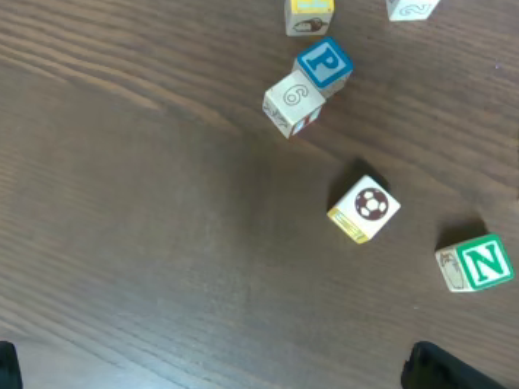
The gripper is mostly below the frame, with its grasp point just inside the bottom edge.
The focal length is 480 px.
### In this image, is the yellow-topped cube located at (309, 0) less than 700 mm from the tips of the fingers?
Yes

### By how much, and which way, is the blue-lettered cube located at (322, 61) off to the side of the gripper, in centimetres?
Right by 8.0 cm

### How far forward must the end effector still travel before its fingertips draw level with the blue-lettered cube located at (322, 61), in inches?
10.4 in

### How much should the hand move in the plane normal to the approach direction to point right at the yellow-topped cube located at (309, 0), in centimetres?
Right by 7.3 cm / up by 5.4 cm

